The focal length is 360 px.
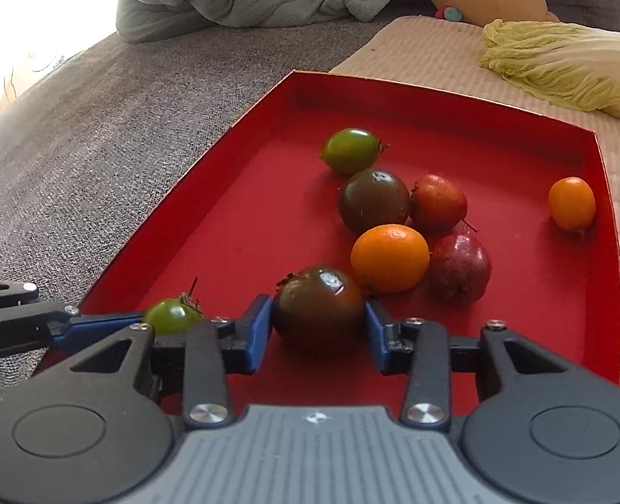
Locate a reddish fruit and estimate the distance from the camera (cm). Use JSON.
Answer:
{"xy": [437, 202], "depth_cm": 18.2}

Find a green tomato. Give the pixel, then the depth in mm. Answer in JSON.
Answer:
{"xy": [351, 151], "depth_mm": 218}

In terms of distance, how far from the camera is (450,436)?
0.06 metres

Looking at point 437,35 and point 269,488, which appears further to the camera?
point 437,35

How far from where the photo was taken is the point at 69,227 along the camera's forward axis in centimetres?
25.3

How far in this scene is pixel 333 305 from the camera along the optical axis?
0.13 m

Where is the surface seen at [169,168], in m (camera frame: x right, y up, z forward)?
(-0.109, 0.063, 0.266)

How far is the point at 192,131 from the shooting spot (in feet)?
0.98

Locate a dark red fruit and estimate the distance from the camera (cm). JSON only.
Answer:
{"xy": [459, 266], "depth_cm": 15.5}

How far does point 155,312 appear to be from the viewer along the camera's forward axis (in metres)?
0.15

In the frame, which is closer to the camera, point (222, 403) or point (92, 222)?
point (222, 403)

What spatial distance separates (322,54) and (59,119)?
378mm

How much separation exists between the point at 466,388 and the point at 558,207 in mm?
118

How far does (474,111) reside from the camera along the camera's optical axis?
22.7 cm

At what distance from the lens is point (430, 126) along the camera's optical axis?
0.821 feet

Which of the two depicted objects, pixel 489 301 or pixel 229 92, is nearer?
pixel 489 301

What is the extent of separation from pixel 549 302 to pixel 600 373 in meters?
0.05

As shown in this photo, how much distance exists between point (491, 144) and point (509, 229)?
7.8cm

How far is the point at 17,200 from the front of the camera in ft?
0.98

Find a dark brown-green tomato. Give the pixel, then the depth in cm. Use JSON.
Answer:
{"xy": [319, 306], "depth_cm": 12.9}

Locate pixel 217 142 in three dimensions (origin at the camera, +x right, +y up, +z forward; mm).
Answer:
(-58, 68, 220)
